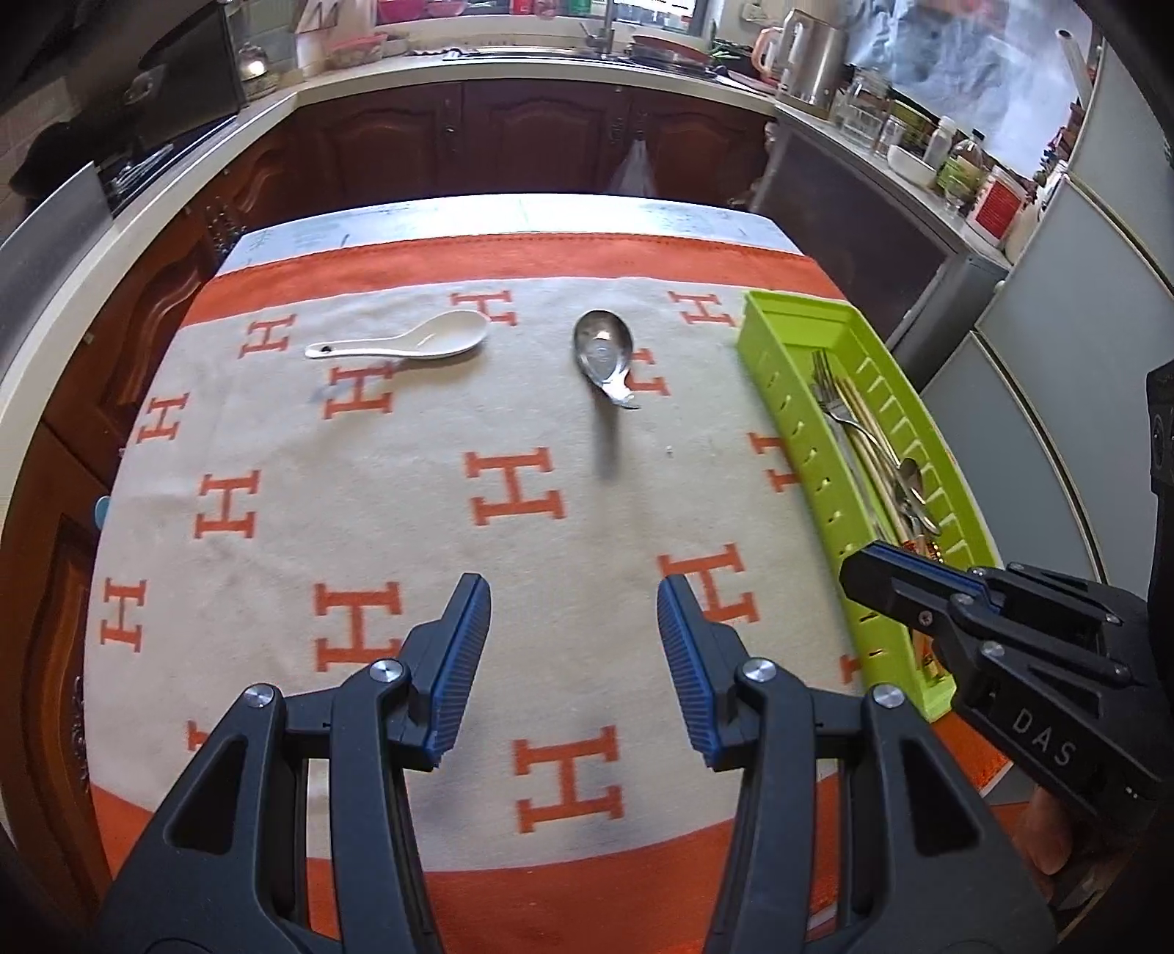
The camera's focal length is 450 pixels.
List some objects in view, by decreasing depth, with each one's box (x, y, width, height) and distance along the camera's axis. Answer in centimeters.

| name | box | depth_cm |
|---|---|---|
| clear plastic bag | [608, 139, 48, 58] | 87.8 |
| green plastic basket | [737, 291, 262, 430] | 32.5 |
| metal spoon | [572, 310, 67, 99] | 30.0 |
| metal fork | [813, 349, 128, 187] | 29.2 |
| metal spoon | [305, 310, 184, 50] | 28.7 |
| metal spoon | [897, 457, 44, 79] | 24.8 |

